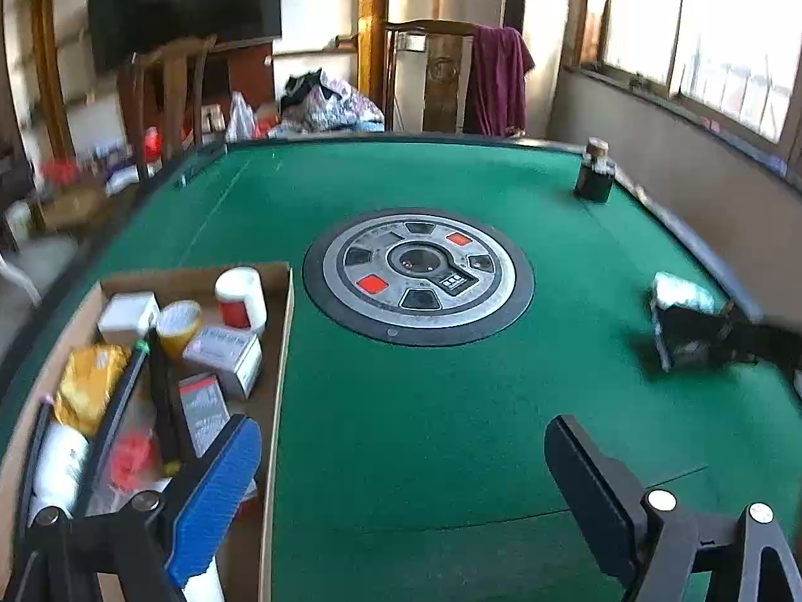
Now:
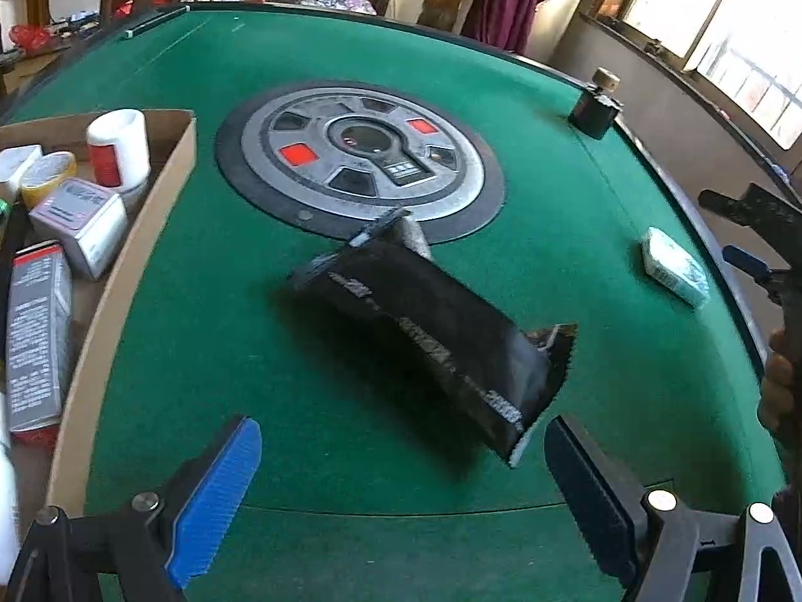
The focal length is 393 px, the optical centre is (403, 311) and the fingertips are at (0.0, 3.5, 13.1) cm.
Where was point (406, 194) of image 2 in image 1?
[460, 301]
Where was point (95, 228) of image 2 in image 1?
[245, 362]
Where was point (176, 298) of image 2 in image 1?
[311, 403]
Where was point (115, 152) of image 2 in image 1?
[244, 305]
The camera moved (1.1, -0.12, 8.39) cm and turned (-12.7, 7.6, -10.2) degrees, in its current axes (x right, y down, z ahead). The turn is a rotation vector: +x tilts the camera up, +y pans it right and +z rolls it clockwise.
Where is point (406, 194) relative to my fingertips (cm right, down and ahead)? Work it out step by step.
In image 1: (460, 301)
Lens distortion: too large to triangulate
Estimated depth ~ 25.8 cm
Right of the camera ~ 0.2 cm
Down from the camera ~ -7.9 cm
From the fingertips = (right, down, depth) - fingertips = (0.2, -7.9, 25.8) - (0.0, 3.5, 13.1) = (0.2, -11.4, 12.7) cm
Between the fingers? no
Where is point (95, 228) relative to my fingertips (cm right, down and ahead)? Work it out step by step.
In image 1: (245, 362)
Lens distortion: too large to triangulate
Estimated depth ~ 14.0 cm
Right of the camera ~ -14.5 cm
Down from the camera ~ -3.9 cm
From the fingertips = (right, down, depth) - fingertips = (-14.5, -3.9, 14.0) - (0.0, 3.5, 13.1) = (-14.5, -7.4, 0.9) cm
Between the fingers? no
